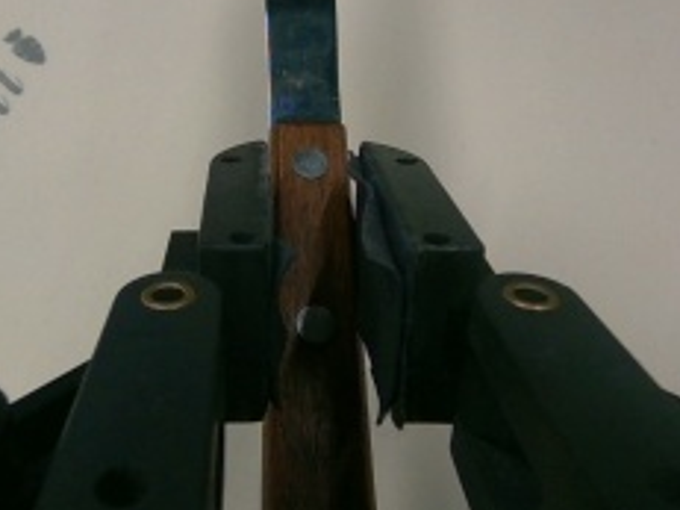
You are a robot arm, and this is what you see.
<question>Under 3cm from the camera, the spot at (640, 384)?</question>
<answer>No</answer>
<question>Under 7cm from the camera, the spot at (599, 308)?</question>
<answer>No</answer>
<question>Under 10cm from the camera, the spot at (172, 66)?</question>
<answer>No</answer>
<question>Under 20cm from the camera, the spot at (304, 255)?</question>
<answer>Yes</answer>
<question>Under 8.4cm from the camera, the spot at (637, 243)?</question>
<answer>No</answer>
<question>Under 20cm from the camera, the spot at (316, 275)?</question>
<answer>Yes</answer>
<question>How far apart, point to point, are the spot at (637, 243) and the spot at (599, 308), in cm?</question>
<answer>About 1.9cm</answer>
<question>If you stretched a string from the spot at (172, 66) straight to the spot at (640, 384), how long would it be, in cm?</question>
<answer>About 15.6cm</answer>
